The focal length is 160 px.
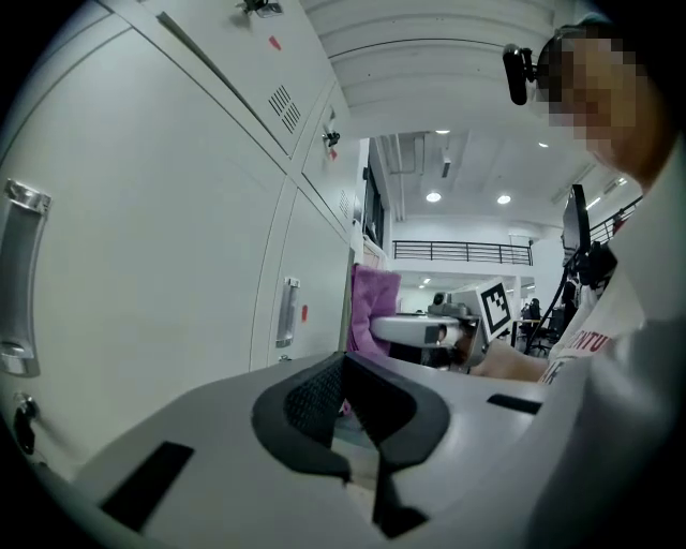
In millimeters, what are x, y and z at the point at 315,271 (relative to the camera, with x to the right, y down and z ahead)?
(-57, -6, 328)

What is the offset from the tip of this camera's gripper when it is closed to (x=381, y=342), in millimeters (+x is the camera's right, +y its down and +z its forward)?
(35, 24, 64)

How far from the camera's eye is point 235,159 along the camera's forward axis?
13.5 centimetres

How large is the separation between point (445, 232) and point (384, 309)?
7.157 m

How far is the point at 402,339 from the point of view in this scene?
162 mm

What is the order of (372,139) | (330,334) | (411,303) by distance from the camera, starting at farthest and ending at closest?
1. (411,303)
2. (372,139)
3. (330,334)

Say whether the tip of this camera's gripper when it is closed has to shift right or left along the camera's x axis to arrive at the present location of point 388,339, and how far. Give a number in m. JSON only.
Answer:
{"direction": "right", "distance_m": 0.041}

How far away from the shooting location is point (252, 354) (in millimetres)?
178

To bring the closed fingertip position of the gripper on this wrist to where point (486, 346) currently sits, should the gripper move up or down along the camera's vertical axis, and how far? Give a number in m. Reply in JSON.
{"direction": "down", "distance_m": 0.029}

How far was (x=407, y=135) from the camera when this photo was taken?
11.118 ft

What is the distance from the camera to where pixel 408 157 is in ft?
13.386

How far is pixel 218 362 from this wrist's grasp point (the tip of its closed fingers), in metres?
0.147

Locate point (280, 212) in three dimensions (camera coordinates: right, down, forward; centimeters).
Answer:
(-9.1, -8.9, 21.7)

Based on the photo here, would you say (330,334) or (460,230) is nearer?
(330,334)

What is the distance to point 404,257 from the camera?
20.812 ft

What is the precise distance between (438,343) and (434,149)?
18.566 ft

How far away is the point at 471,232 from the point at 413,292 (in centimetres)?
358.4

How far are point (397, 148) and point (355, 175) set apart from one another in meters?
4.437

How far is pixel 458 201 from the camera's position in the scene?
17.672 ft

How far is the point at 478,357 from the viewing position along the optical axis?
14.0 cm

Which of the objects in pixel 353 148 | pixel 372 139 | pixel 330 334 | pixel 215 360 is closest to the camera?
pixel 215 360

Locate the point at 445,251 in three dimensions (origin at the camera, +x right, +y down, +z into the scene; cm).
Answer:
(405.0, -92.6, 581.1)

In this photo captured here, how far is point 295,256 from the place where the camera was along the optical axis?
260mm

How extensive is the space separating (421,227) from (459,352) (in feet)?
23.098

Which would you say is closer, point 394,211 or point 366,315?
point 366,315

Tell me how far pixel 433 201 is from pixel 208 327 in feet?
24.432

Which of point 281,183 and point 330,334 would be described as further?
point 330,334
